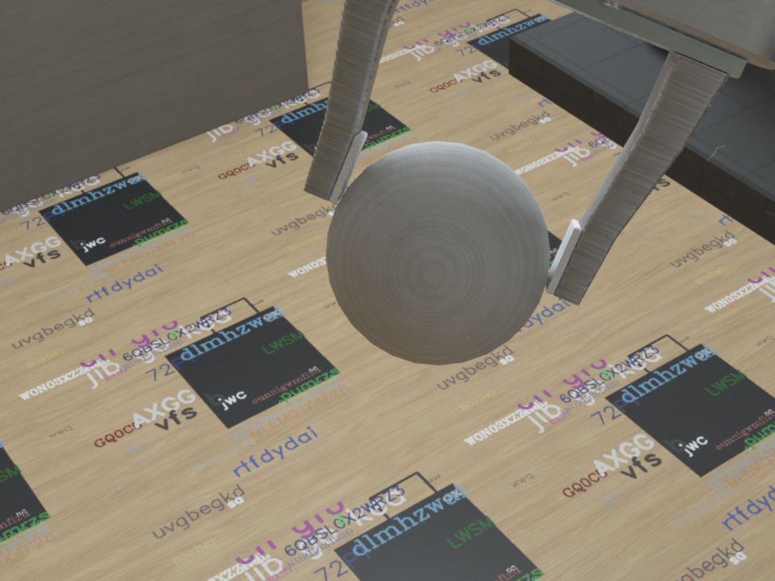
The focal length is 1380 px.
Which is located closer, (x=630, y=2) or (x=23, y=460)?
(x=630, y=2)

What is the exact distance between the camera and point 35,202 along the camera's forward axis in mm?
2027

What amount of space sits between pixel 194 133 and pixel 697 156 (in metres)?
1.461

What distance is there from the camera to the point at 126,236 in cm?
195.4

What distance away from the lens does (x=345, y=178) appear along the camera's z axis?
0.400 metres

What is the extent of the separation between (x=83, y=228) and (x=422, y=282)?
1656 millimetres

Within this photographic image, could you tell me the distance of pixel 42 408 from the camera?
169.0 cm

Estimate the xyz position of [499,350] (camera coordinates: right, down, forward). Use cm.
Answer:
(14.2, 7.6, 174.2)

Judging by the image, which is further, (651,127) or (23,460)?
(23,460)

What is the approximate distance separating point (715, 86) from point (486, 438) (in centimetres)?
126.2

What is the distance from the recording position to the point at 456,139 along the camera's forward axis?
211.5 cm

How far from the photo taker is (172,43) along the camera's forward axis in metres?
2.029

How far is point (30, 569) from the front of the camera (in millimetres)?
1498

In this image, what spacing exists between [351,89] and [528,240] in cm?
6.7

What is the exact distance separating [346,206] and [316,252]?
1517mm

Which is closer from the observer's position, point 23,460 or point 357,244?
point 357,244

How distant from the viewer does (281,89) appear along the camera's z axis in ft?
7.202

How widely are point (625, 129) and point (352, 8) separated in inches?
17.65

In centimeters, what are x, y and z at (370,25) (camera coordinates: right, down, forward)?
(-0.5, -7.5, 39.0)

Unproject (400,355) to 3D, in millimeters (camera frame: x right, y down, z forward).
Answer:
(4, 19, 403)

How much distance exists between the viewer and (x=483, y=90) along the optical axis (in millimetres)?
2221
